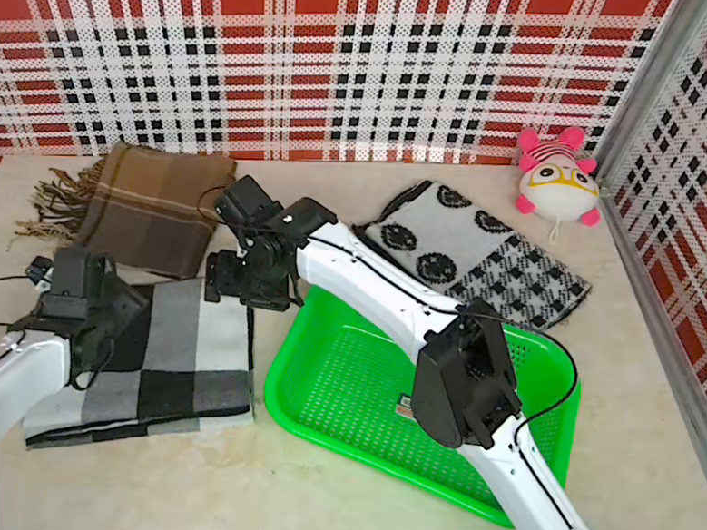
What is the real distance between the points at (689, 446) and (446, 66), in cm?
67.5
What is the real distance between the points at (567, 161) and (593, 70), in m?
0.156
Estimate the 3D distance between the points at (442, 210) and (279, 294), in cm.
37.2
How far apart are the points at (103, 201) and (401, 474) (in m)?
0.663
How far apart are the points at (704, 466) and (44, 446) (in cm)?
89.3
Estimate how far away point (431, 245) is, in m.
1.068
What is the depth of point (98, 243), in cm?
109.2
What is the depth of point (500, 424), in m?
0.647
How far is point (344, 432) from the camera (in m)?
0.914
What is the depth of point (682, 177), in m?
1.053
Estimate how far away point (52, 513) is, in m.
0.858
